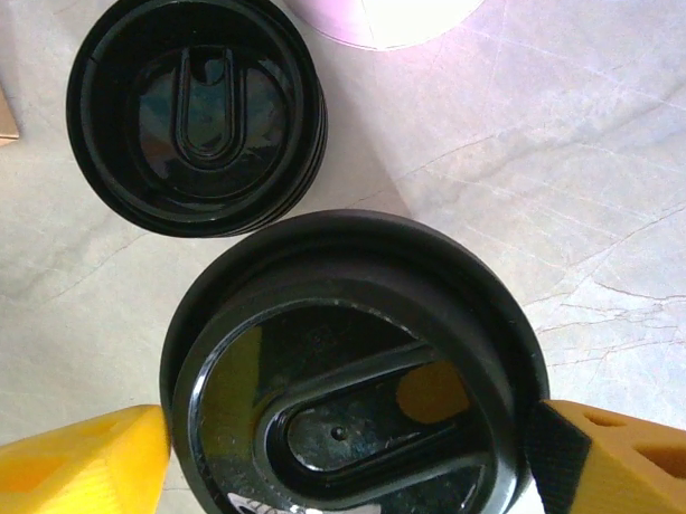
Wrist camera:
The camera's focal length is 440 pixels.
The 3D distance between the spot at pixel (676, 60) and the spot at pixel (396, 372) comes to 17.5 centimetres.
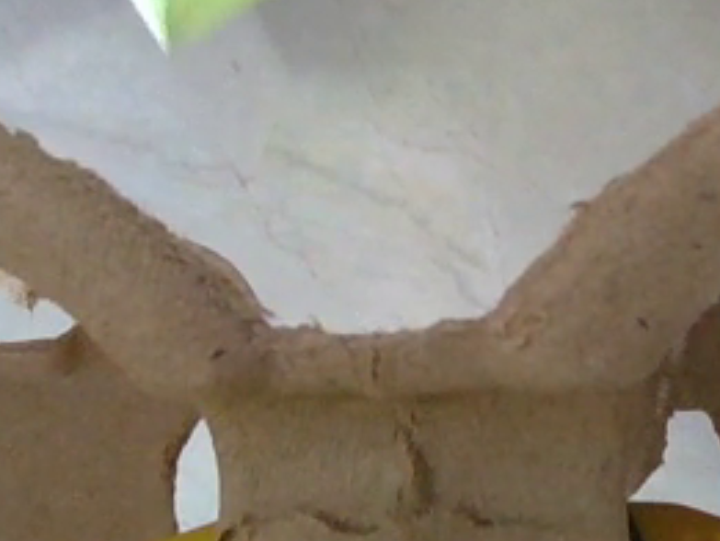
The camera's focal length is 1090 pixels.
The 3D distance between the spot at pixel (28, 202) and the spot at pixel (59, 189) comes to 0.2 centimetres.
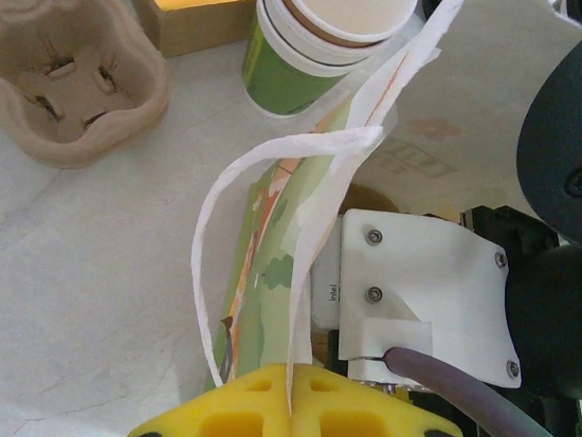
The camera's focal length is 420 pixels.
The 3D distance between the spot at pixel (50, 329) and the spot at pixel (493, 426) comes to 28.9 centimetres.
